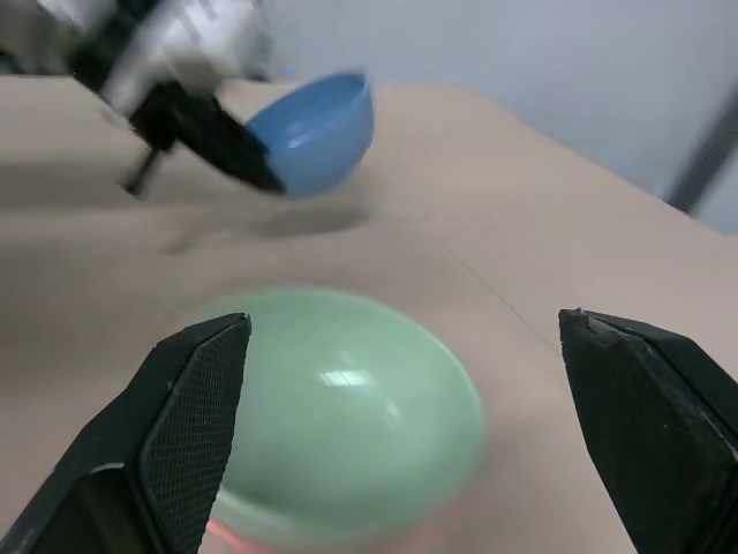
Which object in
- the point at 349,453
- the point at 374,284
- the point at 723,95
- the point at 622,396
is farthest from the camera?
the point at 723,95

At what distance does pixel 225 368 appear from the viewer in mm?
86

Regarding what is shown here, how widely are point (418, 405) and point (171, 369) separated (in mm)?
193

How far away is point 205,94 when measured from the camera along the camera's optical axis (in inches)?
10.54

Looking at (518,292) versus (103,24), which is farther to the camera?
(518,292)

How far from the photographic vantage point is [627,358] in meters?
0.07

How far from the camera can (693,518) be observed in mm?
60

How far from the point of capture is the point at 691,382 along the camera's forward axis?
0.211 ft

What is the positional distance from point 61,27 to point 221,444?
0.26 m

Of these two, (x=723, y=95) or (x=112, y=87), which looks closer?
(x=112, y=87)

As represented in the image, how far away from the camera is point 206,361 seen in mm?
77

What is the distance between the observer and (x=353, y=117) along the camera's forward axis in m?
0.34

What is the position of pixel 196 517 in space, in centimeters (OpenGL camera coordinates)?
(-2.6, -3.8, -7.1)

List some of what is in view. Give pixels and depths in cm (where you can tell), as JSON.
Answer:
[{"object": "blue bowl", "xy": [317, 132]}, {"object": "green bowl", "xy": [347, 404], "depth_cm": 25.0}]

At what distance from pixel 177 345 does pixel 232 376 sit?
0.054ft

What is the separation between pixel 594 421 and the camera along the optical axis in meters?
0.08

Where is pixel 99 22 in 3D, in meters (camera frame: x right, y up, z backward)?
(-0.140, 0.136, -0.240)

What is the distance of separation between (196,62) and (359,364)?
7.50 inches
